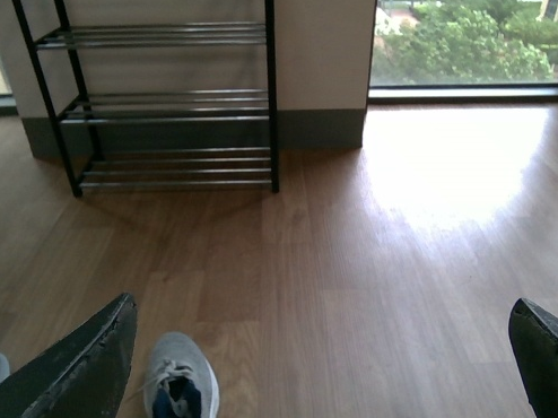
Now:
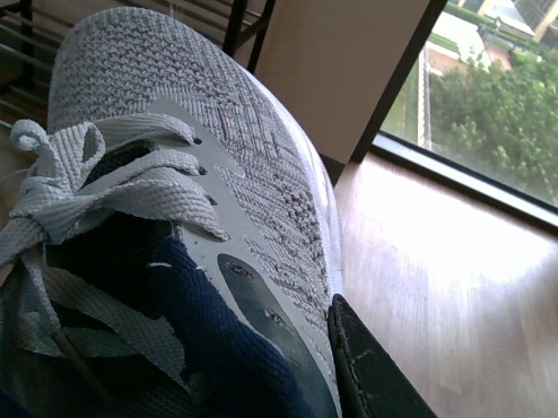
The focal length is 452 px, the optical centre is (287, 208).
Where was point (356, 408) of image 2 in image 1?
on the gripper
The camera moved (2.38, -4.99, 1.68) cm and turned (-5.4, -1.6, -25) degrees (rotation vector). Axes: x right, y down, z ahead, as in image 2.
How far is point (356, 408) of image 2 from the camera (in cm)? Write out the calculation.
In image 1: it moves with the camera, so can't triangulate
Depth by eye ≈ 6.7 cm
